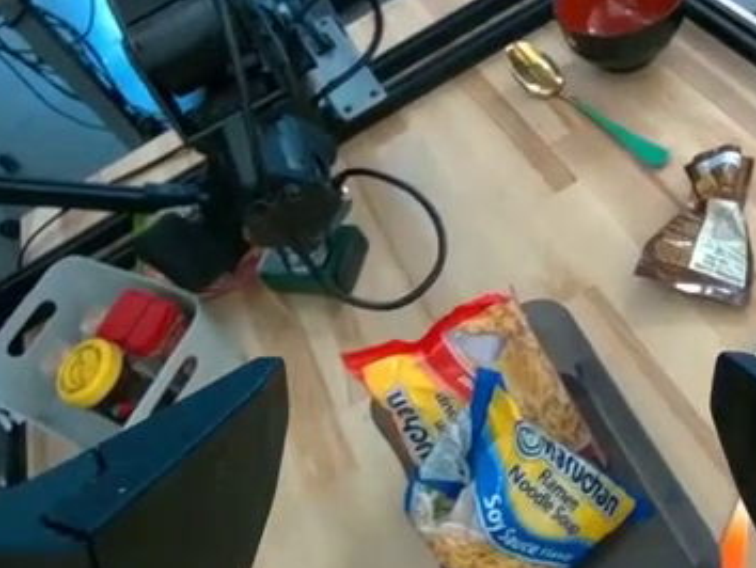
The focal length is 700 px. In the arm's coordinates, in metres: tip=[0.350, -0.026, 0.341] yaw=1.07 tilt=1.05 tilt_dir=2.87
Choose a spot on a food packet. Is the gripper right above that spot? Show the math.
Food packet: at (513, 505)
Spot straight below the gripper: below the image
Gap right in the image ≈ -0.073 m
Gap up in the image ≈ 0.069 m
Image right, in the arm's axes = (cos(yaw), sin(yaw)) = (cos(1.07), sin(1.07)) = (0.480, 0.877)
Image up, in the arm's axes = (-sin(yaw), cos(yaw)) = (-0.877, 0.480)
Move = gap right × image right + gap up × image up = -0.073 × (0.480, 0.877) + 0.069 × (-0.877, 0.480) = (-0.096, -0.031) m
Target = tip + move = (0.350, -0.026) + (-0.096, -0.031) = (0.254, -0.057) m
Length of the move = √((-0.096)² + (-0.031)²) = 0.101 m
Lined up (within 0.02 m)? 0.101 ≥ 0.02, so no
